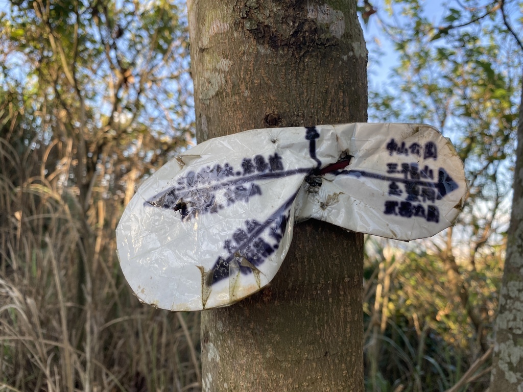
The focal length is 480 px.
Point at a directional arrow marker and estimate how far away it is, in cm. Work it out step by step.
Pixel: (274, 191)
Endpoints: (119, 248), (456, 154)
Size in the image = sqrt((456 - 119)^2 + (248 - 154)^2) = 350 px
Actual size ≈ 24.0 cm
Distance from the camera = focal length * actual size / size in the image = 480 * 24.0 / 350 = 32.9 cm
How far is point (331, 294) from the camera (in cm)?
32.8
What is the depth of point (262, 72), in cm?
32.9
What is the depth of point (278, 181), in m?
0.322
